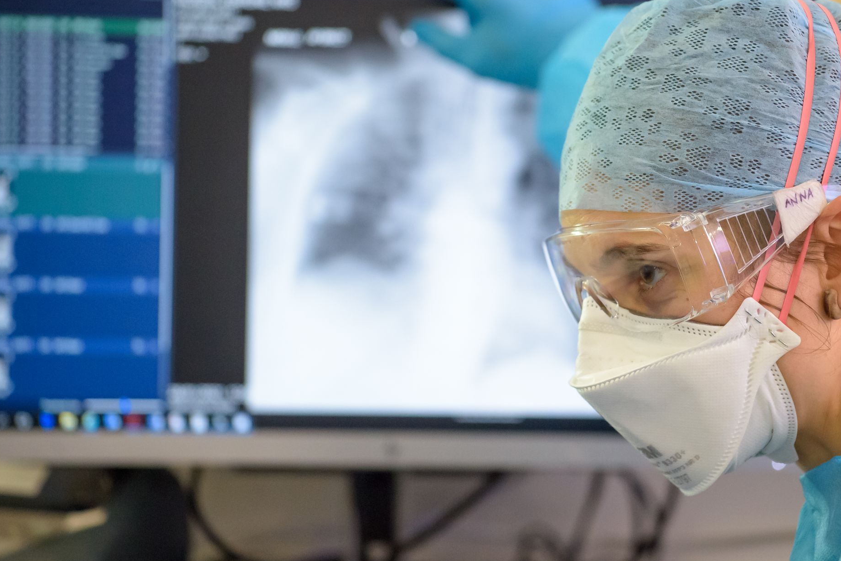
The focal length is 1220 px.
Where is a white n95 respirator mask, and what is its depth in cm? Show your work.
Position in the image: (690, 389)
Endpoints: (578, 356), (796, 419)
Apparent size = sqrt((796 - 578)^2 + (419 - 356)^2) = 227 px
Actual size: about 11.0 cm
Depth = focal length * actual size / apparent size = 1220 * 11.0 / 227 = 59.1 cm
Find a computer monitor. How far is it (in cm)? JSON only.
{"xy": [261, 223], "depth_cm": 80.9}
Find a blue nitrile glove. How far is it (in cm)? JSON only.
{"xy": [501, 11], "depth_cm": 79.3}
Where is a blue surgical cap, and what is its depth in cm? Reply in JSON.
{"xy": [745, 111], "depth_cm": 55.7}
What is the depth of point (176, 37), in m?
0.801
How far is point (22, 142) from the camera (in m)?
0.801
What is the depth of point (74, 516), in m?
0.783
